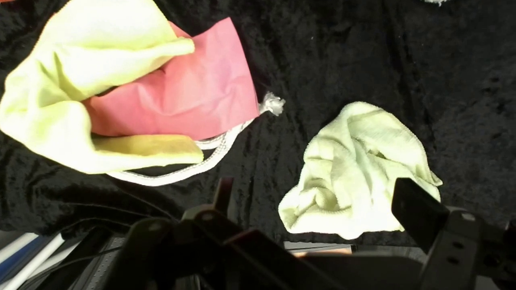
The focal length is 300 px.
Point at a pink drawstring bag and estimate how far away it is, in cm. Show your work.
Position in the image: (181, 97)
Edges: (100, 134), (247, 64)
Size in pixels = √((247 - 100)² + (134 - 64)²) = 163 px
Actual size ≈ 17.5 cm
Distance = focal length × actual size / size in pixels = 300 × 17.5 / 163 = 32.2 cm
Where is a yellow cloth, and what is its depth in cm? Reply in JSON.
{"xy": [93, 68], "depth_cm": 27.7}
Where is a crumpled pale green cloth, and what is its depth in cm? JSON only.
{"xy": [358, 161], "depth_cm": 31.0}
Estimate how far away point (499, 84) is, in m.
0.31
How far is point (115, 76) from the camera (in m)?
0.29
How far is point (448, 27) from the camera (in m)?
0.30
